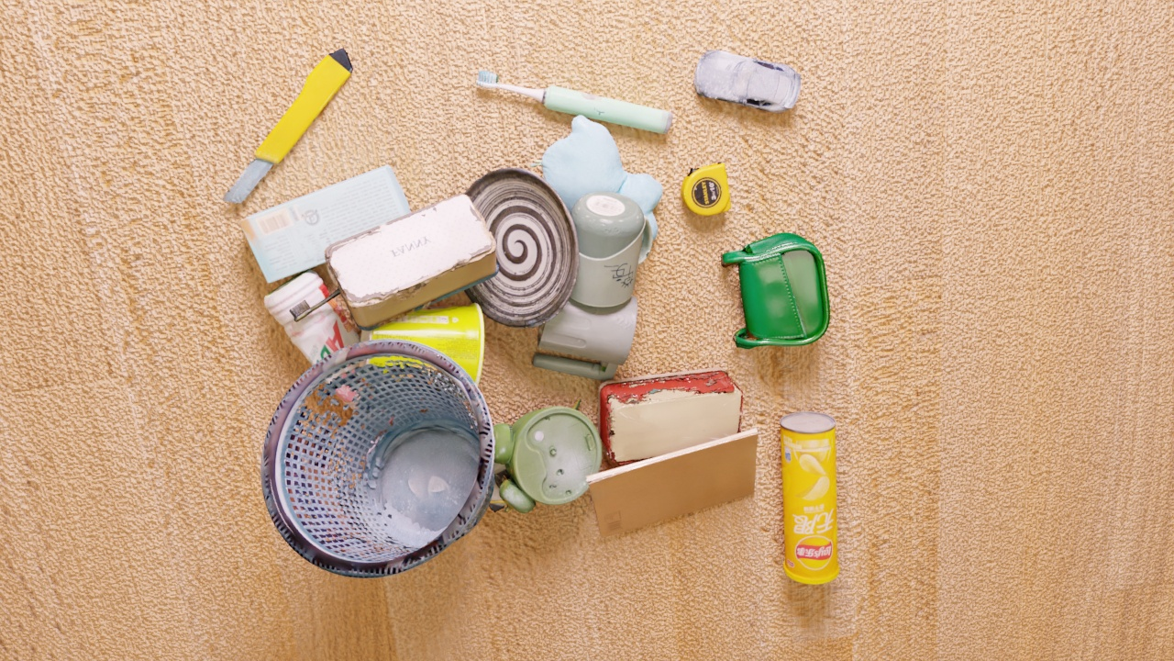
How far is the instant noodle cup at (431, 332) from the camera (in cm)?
94.1
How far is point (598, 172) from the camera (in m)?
0.94
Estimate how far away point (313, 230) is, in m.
0.91
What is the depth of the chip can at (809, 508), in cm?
108.0
